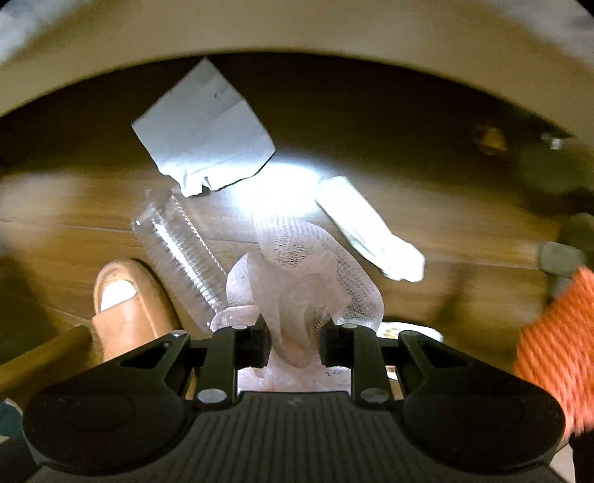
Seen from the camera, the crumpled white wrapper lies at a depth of 29.0 cm.
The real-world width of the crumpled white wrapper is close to 4.4 cm.
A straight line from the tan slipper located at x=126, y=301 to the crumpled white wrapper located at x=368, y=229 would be 28.4 cm long.
